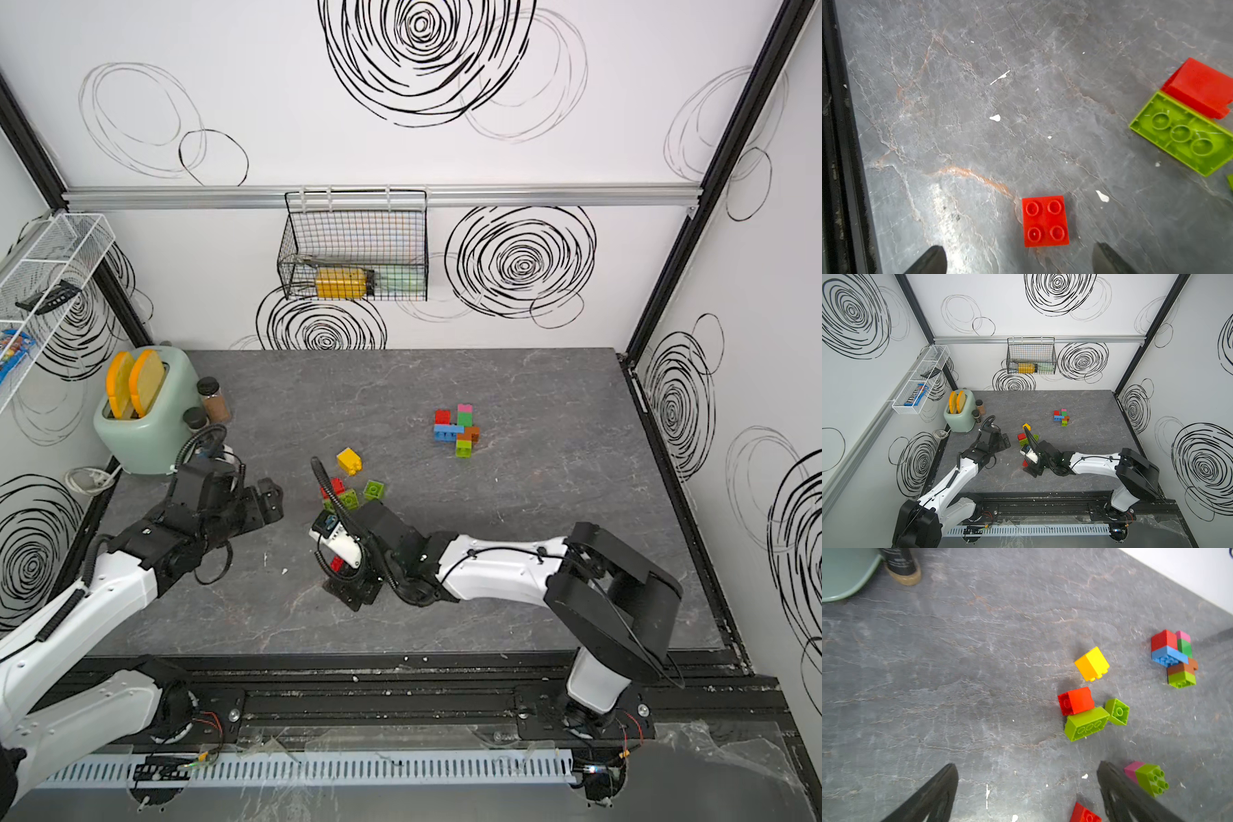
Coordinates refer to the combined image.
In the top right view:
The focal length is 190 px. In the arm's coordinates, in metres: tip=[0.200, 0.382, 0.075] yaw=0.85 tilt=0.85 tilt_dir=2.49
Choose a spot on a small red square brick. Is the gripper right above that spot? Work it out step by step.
Small red square brick: pixel (1045, 221)
Where the gripper would land: (1024, 245)
Error right in the picture ≈ 0.015 m
Error up in the picture ≈ 0.015 m
Picture right, in the arm's axes = (cos(yaw), sin(yaw)) = (cos(0.85), sin(0.85)) = (0.660, 0.751)
Picture up, in the arm's axes = (-sin(yaw), cos(yaw)) = (-0.751, 0.660)
Move = error right · picture right + error up · picture up = 0.015 · (0.660, 0.751) + 0.015 · (-0.751, 0.660) = (-0.001, 0.021) m
Goal = tip + move = (0.200, 0.382) + (-0.001, 0.021) = (0.199, 0.403) m
Distance to move = √((-0.001)² + 0.021²) = 0.021 m
Lined up (within 0.02 m)? 0.021 ≥ 0.02, so no
